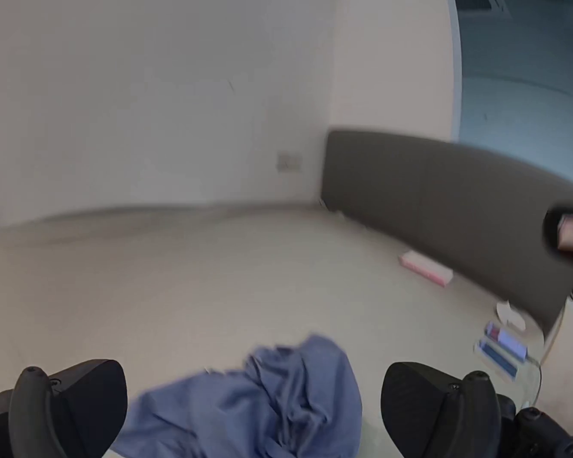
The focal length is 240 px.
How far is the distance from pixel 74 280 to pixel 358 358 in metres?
0.74

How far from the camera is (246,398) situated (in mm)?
250

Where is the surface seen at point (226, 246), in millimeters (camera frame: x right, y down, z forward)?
(-207, 60, 827)

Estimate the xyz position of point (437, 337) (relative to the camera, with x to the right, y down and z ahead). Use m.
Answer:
(0.381, 0.256, 0.496)

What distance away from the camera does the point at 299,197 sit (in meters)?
1.62

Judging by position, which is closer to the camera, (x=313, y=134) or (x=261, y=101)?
(x=261, y=101)

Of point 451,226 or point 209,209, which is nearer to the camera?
point 451,226

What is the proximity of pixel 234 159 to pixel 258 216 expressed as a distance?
15.06 inches

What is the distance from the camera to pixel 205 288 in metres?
0.58

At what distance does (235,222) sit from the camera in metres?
1.07

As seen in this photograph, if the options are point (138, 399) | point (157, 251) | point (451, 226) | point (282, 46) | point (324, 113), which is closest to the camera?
point (138, 399)

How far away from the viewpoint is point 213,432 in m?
0.20

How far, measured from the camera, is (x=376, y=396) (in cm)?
34.1

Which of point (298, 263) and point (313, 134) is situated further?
point (313, 134)

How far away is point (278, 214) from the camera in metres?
1.26

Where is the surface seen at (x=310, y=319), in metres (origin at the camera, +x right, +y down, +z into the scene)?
(0.058, 0.203, 0.528)

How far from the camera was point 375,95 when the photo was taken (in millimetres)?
1211

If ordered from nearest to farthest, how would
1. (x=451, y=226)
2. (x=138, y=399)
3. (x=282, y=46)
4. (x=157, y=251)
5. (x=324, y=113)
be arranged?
(x=138, y=399) → (x=157, y=251) → (x=451, y=226) → (x=282, y=46) → (x=324, y=113)

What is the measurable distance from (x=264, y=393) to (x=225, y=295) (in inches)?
12.57

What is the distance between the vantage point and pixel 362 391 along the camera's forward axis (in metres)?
0.35

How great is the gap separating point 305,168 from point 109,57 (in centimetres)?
130.9

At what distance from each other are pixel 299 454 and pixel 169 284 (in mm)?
503

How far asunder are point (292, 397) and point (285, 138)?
139.2 centimetres
